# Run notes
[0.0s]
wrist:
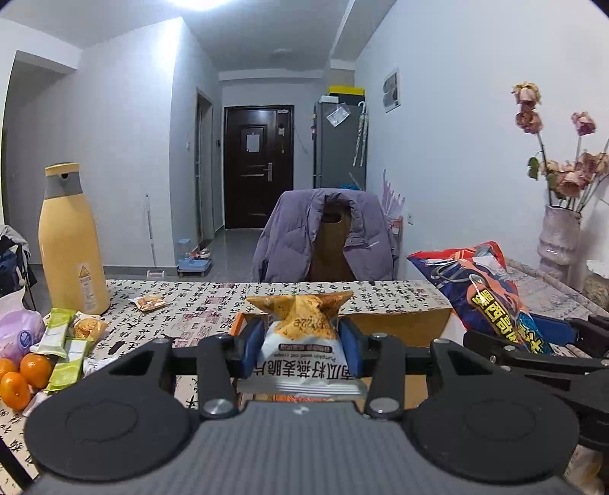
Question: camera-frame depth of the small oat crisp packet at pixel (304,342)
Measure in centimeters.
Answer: About 12.4cm.

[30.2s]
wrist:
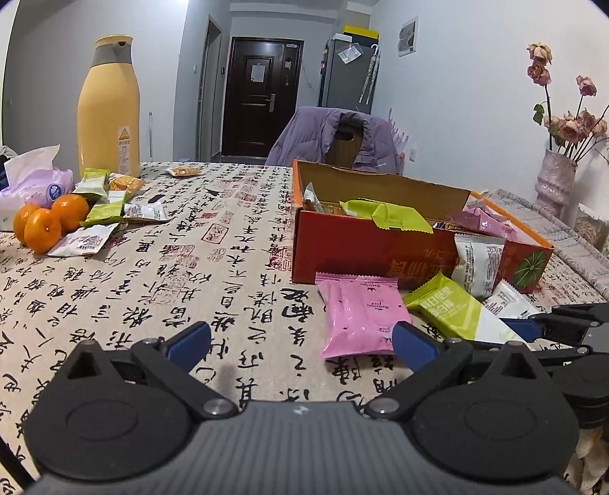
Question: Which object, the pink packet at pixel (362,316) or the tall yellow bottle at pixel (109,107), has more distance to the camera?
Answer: It would be the tall yellow bottle.

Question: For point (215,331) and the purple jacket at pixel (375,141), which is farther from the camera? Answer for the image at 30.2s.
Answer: It's the purple jacket at pixel (375,141).

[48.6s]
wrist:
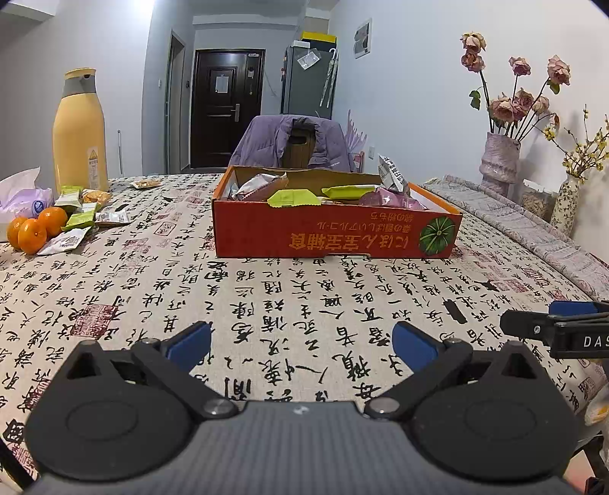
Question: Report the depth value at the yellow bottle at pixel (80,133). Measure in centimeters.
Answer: That's 42.9cm.

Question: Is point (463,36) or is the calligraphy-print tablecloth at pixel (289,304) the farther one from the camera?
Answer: I think point (463,36).

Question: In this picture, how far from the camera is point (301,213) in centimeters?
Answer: Point (301,213) sits about 31.2cm away.

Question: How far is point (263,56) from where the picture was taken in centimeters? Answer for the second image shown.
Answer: Depth: 376.9cm.

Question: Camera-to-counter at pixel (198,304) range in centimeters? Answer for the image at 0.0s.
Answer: It's roughly 55.1cm from the lens.

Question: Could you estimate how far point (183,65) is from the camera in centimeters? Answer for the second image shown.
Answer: Roughly 215.2cm.

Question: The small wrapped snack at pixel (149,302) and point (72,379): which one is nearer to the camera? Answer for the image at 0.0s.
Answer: Point (72,379) is in front.

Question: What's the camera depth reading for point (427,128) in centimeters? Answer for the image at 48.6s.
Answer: It's roughly 130.5cm from the lens.

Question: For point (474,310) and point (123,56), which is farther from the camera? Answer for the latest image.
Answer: Point (123,56) is deeper.

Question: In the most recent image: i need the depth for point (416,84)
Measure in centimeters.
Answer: Somewhere near 133.3cm.

